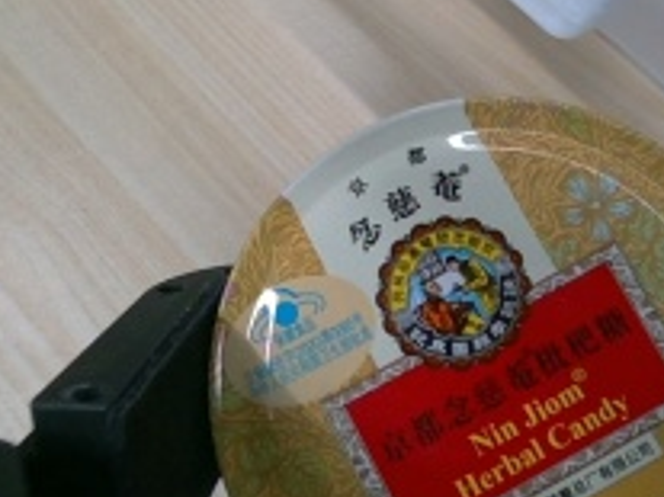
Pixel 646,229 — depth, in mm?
70 mm
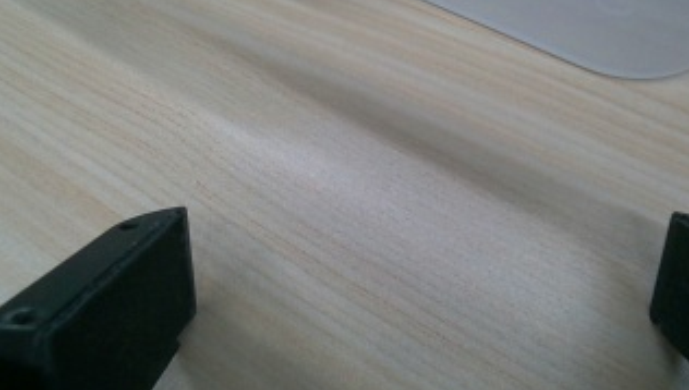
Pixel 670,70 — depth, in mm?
119 mm
